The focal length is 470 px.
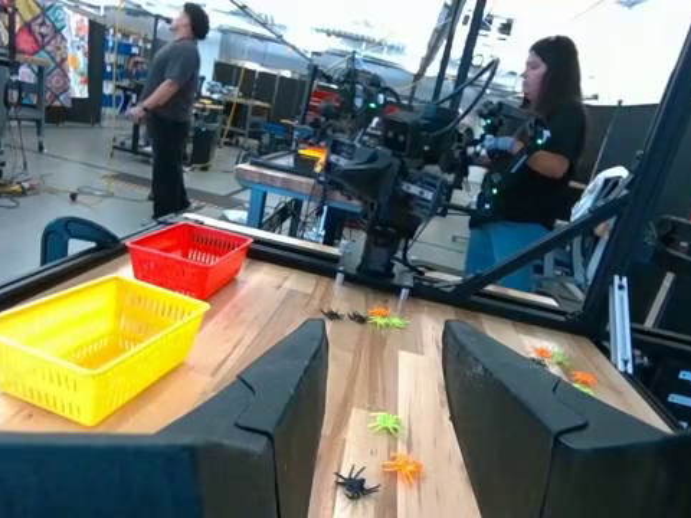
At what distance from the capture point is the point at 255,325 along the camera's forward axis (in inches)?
21.90

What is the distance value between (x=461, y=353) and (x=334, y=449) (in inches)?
12.57

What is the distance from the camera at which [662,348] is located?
2.435 ft

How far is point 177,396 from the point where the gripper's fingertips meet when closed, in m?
0.345

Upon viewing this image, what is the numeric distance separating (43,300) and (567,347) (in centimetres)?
67.3

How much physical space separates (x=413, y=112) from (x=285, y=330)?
32.3 cm

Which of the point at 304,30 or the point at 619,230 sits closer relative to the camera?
the point at 619,230

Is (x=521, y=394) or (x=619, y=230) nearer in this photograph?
(x=521, y=394)

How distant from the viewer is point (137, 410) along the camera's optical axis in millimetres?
372

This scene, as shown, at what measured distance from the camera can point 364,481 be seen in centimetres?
35.0

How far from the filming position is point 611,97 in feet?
12.976

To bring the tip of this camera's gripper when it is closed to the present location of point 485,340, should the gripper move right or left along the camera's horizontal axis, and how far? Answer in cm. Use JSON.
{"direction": "right", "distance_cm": 1.7}

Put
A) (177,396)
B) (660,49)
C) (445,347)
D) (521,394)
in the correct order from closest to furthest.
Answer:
(521,394), (445,347), (177,396), (660,49)

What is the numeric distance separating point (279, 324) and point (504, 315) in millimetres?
390

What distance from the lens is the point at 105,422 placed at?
35.2 cm

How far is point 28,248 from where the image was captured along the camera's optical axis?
2758mm

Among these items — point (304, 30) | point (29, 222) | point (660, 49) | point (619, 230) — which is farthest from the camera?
point (304, 30)

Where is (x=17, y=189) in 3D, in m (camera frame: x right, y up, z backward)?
(-2.549, 0.543, -3.613)

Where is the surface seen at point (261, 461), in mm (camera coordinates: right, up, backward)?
(-9, -23, -52)

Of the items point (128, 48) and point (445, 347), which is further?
point (128, 48)

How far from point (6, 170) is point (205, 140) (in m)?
1.779

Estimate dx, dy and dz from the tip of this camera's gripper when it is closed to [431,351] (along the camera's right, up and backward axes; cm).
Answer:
(9.8, -9.8, -48.1)

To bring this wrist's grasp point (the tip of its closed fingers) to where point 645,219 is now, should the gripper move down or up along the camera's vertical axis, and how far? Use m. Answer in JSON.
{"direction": "up", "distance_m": 0.079}

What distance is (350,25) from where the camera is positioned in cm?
411.2

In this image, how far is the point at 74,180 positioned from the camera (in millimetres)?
4186

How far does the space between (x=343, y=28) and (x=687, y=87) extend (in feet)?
12.984

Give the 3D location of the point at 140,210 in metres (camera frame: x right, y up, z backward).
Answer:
(-1.661, 0.390, -3.778)
